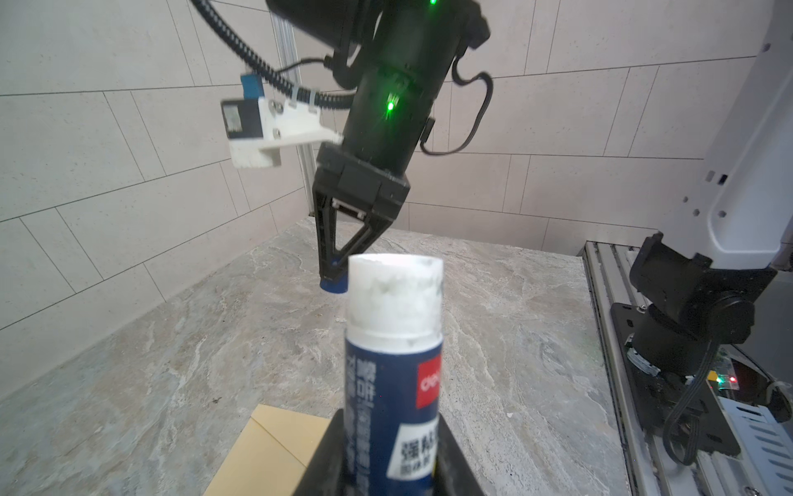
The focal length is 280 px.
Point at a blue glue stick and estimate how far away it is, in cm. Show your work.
Position in the image: (392, 369)
Opposite edges: (344, 374), (441, 375)
Apparent size = √((441 − 344)² + (375 − 374)²) = 97 px
Real size ≈ 2.4 cm
Distance = focal length × real size / apparent size = 280 × 2.4 / 97 = 6.9 cm
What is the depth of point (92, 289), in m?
0.462
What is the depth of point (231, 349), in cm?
42.0
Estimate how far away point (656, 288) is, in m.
0.290
